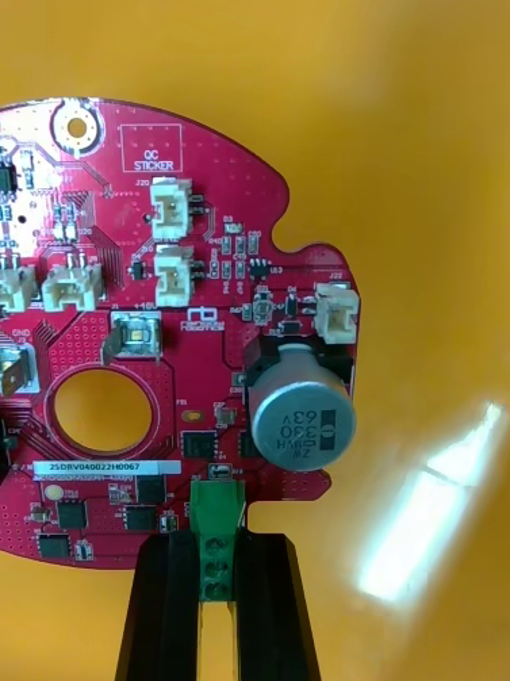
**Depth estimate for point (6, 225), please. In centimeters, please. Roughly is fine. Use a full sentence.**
Along the camera's viewing axis, point (6, 225) is 9 cm out.

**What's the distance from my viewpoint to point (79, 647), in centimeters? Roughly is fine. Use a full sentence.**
The distance from the camera to point (79, 647) is 16 cm.

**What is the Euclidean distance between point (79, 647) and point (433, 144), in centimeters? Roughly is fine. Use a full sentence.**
The direct distance between point (79, 647) and point (433, 144) works out to 17 cm.

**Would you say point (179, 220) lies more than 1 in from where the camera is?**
yes

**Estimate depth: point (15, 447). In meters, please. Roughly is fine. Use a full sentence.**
The distance between the lens and point (15, 447) is 0.10 m.

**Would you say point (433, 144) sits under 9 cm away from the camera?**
no

